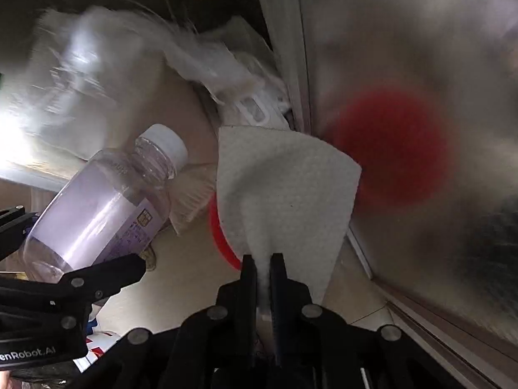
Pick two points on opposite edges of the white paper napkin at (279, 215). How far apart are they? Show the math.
Real size ~ 5.9 cm
Edge pixels: (218, 213), (349, 219)
Apparent size = sqrt((349 - 218)**2 + (219 - 213)**2) = 131 px
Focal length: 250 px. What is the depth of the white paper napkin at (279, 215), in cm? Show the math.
Depth = focal length * real size / apparent size = 250 * 5.9 / 131 = 11.3 cm
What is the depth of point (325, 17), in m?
0.15
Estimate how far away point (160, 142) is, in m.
0.13
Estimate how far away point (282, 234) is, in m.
0.11
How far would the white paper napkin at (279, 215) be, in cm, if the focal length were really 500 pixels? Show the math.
Depth = focal length * real size / apparent size = 500 * 5.9 / 131 = 22.5 cm
